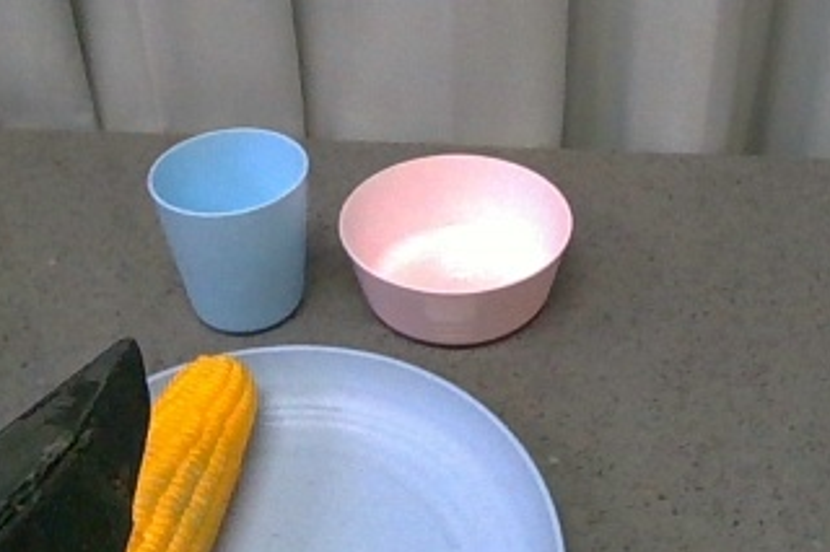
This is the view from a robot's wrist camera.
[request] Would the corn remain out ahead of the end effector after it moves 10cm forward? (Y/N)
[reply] Y.
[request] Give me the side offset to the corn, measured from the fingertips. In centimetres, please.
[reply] left: 11.5
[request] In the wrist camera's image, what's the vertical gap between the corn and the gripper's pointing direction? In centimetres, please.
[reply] down: 23.5
